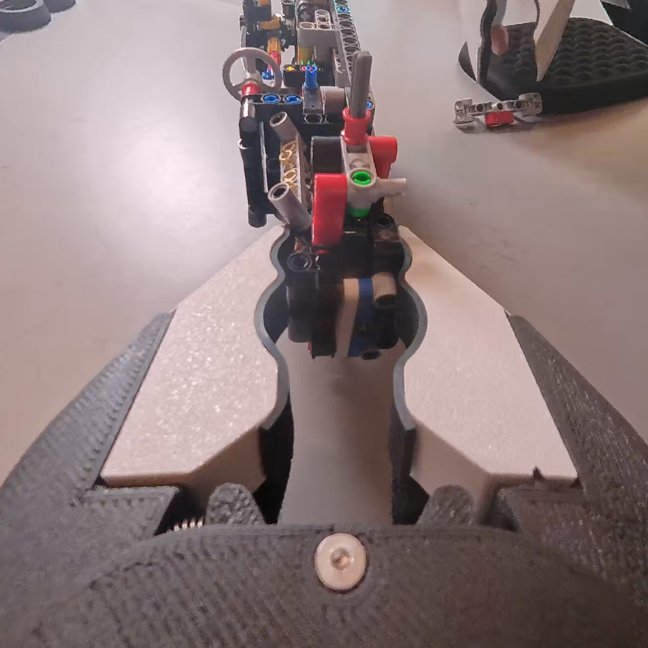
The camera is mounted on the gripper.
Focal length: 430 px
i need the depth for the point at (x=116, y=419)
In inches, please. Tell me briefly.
Roughly 3.0 inches.
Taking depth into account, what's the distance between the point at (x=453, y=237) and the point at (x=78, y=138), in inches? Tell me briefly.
Best guess: 10.2 inches.
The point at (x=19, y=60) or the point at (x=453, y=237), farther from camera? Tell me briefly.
That's the point at (x=19, y=60).
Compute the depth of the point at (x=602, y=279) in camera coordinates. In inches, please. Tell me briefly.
9.1 inches or so.
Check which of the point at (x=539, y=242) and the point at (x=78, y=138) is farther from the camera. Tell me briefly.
I think the point at (x=78, y=138).
